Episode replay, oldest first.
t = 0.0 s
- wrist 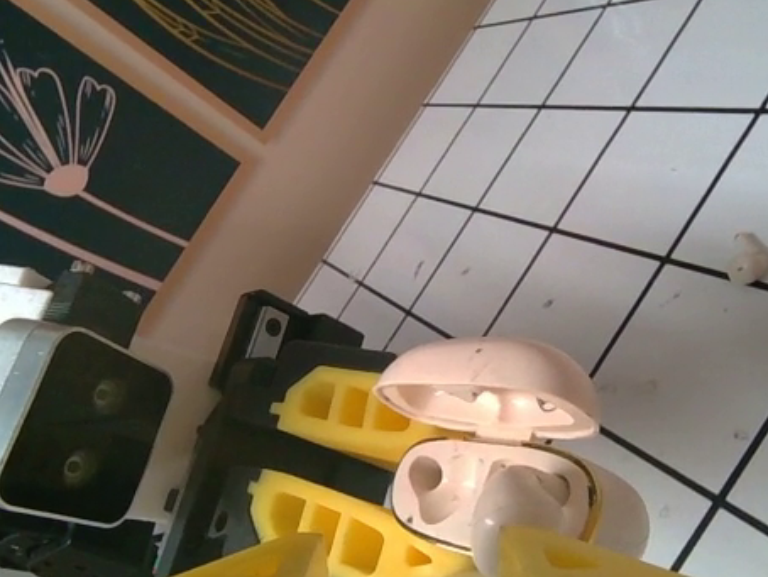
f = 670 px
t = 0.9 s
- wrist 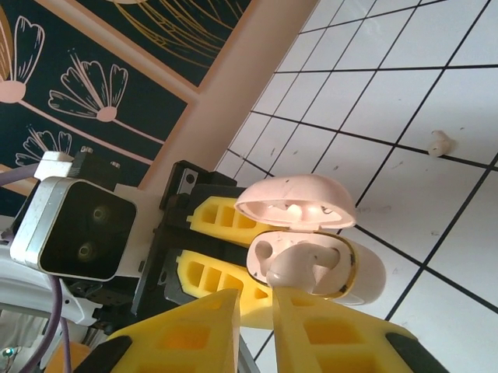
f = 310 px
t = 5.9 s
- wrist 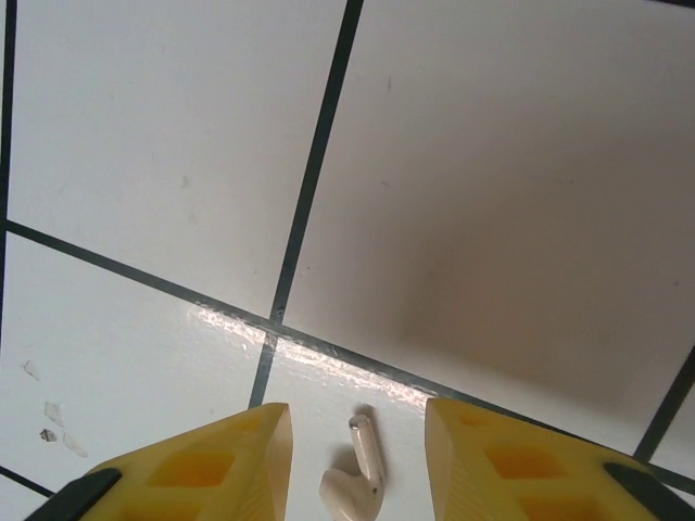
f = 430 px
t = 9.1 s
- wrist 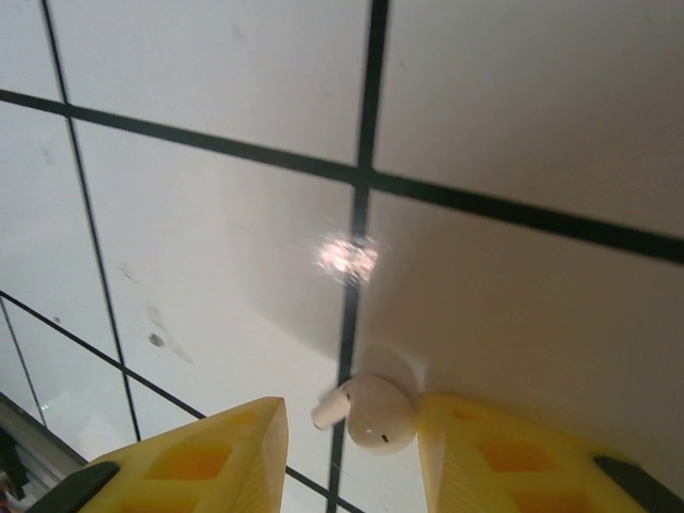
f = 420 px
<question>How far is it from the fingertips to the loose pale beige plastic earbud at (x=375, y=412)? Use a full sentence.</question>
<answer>The straight-line distance between the gripper tips and the loose pale beige plastic earbud at (x=375, y=412) is 0.006 m.</answer>
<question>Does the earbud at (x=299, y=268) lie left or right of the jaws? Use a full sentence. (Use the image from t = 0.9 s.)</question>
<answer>Relative to my fingers, the earbud at (x=299, y=268) is on my right.</answer>
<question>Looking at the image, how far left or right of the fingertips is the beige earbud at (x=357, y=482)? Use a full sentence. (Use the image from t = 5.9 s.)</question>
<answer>I need to move sideways to line up with the beige earbud at (x=357, y=482), and the move is 0.001 m right.</answer>
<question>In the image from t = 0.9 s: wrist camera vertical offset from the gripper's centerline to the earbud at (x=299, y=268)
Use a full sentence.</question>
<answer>In the tool frame, the earbud at (x=299, y=268)'s up/down displacement from the approach line is 0.003 m up.</answer>
